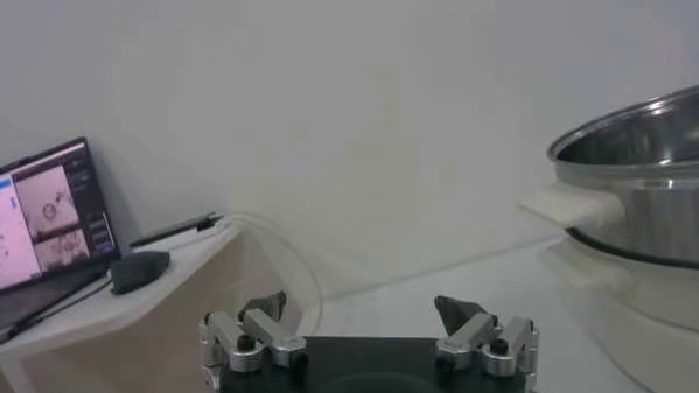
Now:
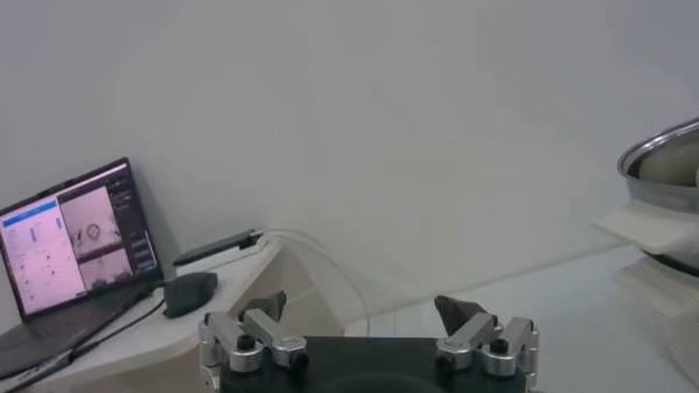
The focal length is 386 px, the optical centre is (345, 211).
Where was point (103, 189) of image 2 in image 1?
[60, 168]
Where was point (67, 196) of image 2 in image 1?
[22, 175]
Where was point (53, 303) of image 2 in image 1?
[6, 284]
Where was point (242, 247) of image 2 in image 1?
[199, 229]
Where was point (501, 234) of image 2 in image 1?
[456, 222]
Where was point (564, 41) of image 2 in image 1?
[518, 33]
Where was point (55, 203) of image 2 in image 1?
[9, 182]
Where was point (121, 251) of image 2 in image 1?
[78, 232]
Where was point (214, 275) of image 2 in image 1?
[166, 255]
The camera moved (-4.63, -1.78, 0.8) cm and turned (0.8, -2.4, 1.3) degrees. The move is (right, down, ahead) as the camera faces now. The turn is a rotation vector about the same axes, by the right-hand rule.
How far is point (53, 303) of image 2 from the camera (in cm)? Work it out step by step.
Match in image 1: (6, 284)
Lens distortion: small
With the camera's turn undone = (6, 284) rotated by (-0.8, 2.4, -1.3) degrees = (34, 294)
Parallax in x = 34 - 53 = -19 px
Pixels from centre = 34 - 345 = -311 px
Depth = (focal length * move right - pixels from centre * move ahead) / parallax = (386 * (-4.63) - (-311) * 0.8) / (-19) = (-1787.18 - (-248.8)) / (-19) = -1538.38 / (-19) = 81.0 cm
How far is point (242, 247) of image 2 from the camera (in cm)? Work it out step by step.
Match in image 1: (199, 229)
Lens distortion: small
With the camera's turn undone = (199, 229) rotated by (-0.8, 2.4, -1.3) degrees = (218, 237)
Parallax in x = 218 - 242 = -24 px
Pixels from centre = 218 - 345 = -127 px
Depth = (focal length * move right - pixels from centre * move ahead) / parallax = (386 * (-4.63) - (-127) * 0.8) / (-24) = (-1787.18 - (-101.6)) / (-24) = -1685.58 / (-24) = 70.2 cm
